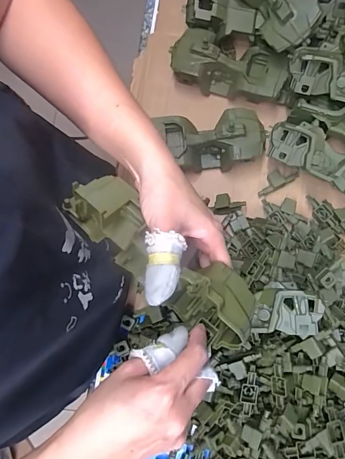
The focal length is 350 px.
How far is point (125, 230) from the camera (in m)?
0.256
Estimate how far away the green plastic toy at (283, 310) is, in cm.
42.5
